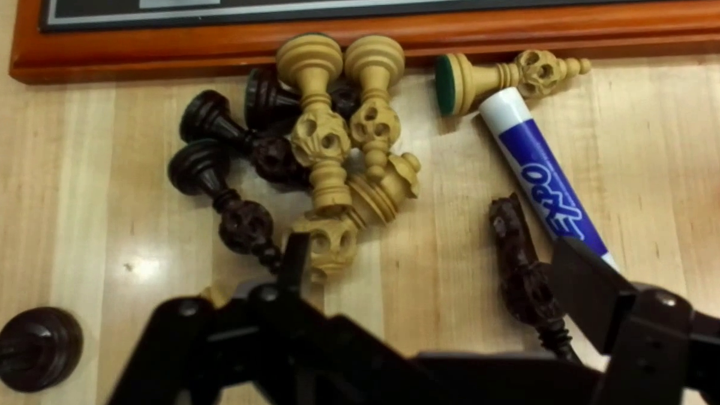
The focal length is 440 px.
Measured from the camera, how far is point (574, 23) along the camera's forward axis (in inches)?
7.80

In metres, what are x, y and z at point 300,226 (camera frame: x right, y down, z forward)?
(-0.025, 0.010, 0.184)

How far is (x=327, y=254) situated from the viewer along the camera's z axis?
178mm

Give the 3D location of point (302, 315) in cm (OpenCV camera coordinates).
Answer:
(-1.3, 2.7, 10.3)

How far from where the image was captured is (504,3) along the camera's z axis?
0.654 ft

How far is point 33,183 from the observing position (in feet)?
0.709

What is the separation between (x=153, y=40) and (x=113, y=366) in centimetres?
15.3

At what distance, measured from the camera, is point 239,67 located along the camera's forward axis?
21.1 centimetres

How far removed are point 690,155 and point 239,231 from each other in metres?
0.206

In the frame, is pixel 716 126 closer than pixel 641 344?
No

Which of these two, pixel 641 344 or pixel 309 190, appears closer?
pixel 641 344

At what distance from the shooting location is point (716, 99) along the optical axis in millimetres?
209

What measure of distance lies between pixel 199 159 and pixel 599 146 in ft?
0.596

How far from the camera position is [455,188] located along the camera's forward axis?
20.6 cm

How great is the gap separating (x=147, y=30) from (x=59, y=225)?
0.104 m

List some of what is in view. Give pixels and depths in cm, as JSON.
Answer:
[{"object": "dark pawn", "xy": [40, 348], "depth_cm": 18.7}]

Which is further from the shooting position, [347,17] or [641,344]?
[347,17]

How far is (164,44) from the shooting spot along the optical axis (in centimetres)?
20.6
